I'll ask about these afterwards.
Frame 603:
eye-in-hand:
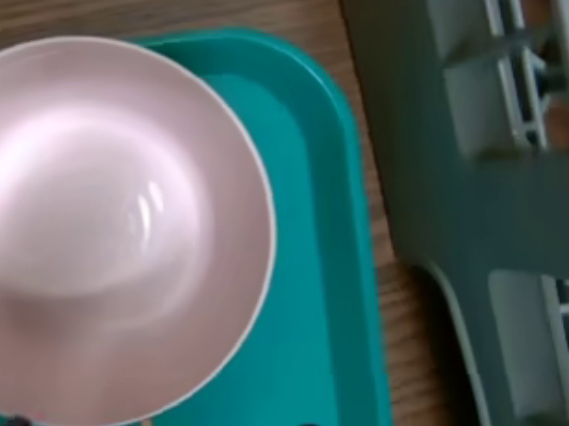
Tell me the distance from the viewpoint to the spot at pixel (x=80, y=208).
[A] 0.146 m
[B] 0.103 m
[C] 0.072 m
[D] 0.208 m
[D]

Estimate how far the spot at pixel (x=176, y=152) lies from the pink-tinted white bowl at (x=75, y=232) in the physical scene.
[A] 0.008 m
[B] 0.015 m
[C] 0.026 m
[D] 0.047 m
[D]

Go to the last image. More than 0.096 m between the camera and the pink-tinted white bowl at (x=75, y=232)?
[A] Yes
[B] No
[A]

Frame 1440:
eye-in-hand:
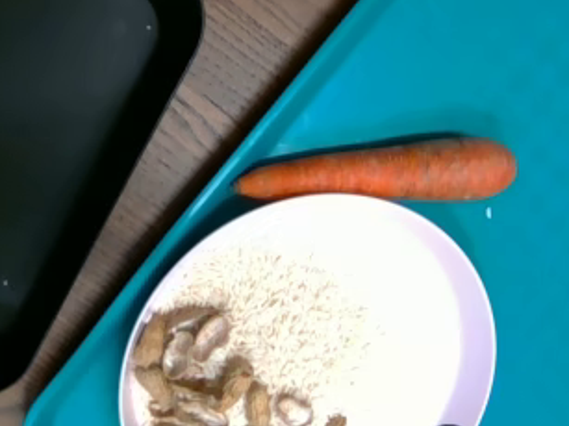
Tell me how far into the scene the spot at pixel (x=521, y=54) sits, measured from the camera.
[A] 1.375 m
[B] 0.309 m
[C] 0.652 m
[B]

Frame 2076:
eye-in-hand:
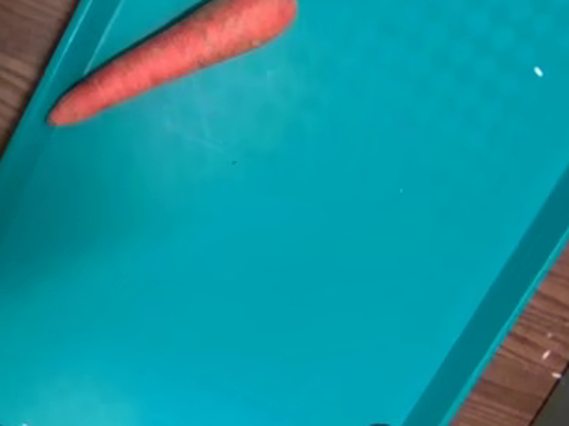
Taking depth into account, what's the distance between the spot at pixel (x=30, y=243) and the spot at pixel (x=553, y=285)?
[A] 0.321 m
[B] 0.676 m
[A]

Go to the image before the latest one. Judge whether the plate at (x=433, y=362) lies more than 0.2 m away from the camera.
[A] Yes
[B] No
[A]

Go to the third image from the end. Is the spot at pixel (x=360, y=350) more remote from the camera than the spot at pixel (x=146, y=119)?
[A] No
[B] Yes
[B]

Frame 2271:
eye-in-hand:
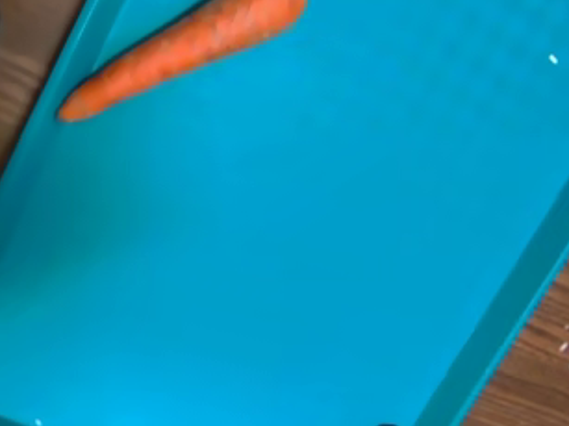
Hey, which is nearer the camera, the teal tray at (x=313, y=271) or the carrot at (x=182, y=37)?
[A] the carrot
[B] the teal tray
[A]

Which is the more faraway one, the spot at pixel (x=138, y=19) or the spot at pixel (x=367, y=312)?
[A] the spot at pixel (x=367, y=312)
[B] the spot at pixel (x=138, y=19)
[A]

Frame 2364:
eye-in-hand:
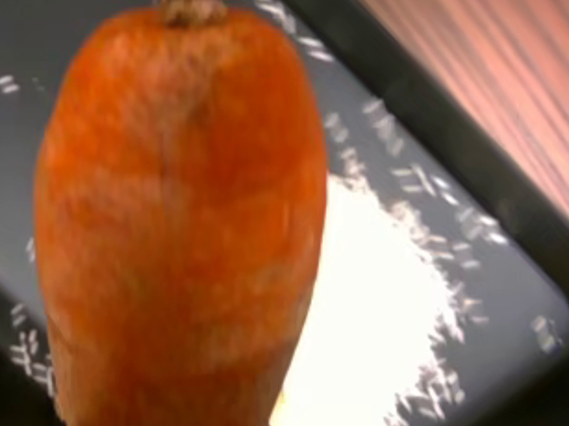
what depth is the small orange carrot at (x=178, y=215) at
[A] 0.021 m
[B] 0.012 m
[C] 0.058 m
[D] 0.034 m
[C]

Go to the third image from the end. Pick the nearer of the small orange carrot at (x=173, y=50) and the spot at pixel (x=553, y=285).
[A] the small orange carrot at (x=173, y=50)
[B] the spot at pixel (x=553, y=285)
[A]

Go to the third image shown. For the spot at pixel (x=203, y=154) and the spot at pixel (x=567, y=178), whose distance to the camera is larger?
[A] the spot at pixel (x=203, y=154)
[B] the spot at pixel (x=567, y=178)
[B]

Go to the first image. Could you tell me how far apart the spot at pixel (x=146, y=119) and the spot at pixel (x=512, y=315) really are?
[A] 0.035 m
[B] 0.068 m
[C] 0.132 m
[C]

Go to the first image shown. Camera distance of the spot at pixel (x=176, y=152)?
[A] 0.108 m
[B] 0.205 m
[B]

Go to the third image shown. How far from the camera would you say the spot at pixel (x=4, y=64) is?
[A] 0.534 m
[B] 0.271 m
[B]

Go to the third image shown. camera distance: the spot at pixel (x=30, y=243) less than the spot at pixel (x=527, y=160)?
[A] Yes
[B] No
[A]

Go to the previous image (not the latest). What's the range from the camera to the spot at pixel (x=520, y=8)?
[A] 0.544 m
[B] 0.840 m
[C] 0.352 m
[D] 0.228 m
[C]

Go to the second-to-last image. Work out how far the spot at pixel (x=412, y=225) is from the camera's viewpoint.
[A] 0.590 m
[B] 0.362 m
[B]

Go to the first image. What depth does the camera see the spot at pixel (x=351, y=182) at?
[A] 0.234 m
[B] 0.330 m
[A]

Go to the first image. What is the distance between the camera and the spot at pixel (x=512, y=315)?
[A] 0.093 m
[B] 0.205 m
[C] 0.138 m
[B]

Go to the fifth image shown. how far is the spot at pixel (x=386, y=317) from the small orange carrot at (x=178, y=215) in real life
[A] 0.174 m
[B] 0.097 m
[A]

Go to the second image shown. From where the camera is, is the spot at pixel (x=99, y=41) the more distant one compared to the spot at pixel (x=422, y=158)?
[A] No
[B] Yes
[A]

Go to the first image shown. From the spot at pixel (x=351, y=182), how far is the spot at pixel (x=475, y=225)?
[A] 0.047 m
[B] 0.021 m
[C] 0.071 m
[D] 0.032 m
[A]

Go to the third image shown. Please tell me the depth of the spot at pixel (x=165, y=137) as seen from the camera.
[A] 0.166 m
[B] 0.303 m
[B]

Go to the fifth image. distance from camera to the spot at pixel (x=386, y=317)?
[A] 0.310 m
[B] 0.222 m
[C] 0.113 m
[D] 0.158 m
[B]

